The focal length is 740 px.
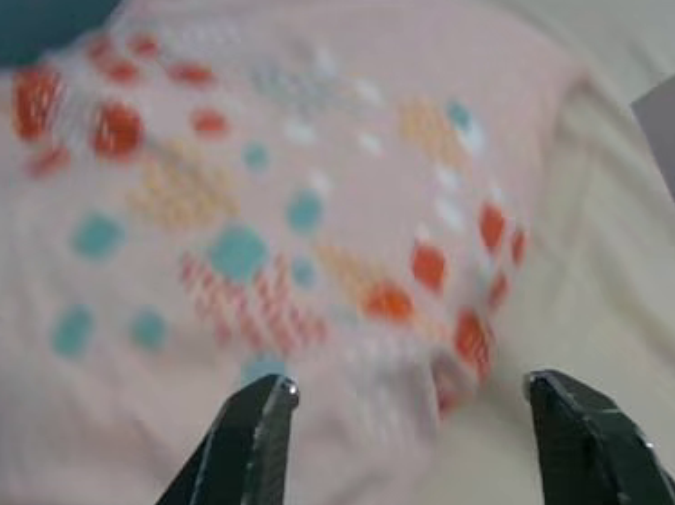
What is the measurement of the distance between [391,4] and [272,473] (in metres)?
0.557

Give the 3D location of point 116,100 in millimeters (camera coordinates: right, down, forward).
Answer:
(-119, -82, 407)

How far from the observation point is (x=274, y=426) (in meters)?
0.095

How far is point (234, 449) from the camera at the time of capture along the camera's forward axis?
0.283ft

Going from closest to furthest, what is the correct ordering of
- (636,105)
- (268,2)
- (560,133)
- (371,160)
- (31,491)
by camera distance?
(636,105) < (31,491) < (371,160) < (268,2) < (560,133)

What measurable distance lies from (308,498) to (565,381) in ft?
0.775

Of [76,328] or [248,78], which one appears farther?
[248,78]

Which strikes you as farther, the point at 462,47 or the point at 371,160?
the point at 462,47

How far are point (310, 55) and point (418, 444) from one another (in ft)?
0.882

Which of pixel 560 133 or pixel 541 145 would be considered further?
pixel 560 133

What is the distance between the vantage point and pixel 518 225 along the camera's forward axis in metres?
0.483

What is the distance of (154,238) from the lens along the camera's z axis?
356 mm

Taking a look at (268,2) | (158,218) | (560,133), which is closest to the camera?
(158,218)

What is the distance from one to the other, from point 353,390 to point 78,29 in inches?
15.17

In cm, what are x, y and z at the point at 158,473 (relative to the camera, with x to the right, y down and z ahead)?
(-7.6, 9.4, 31.3)

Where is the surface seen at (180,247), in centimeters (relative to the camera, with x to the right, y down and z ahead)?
(-7.4, -0.2, 35.3)

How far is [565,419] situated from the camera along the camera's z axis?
9.5 cm

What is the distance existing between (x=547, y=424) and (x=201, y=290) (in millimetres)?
255

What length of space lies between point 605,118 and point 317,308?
17.60 inches

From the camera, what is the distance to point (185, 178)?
38.1 cm

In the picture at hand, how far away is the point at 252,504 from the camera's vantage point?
0.079 meters

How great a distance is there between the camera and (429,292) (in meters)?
0.393

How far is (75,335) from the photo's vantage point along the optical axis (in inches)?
12.95
